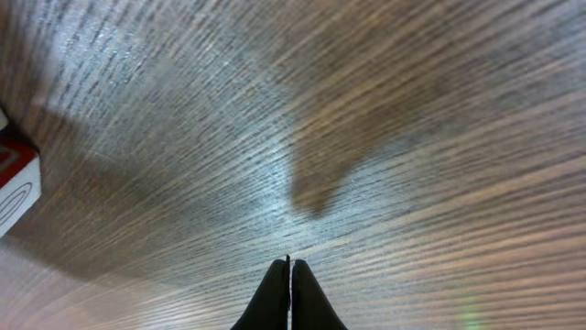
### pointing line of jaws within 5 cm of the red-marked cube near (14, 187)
No

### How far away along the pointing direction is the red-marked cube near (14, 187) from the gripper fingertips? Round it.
1 cm

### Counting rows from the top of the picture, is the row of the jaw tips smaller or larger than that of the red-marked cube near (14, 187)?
Larger

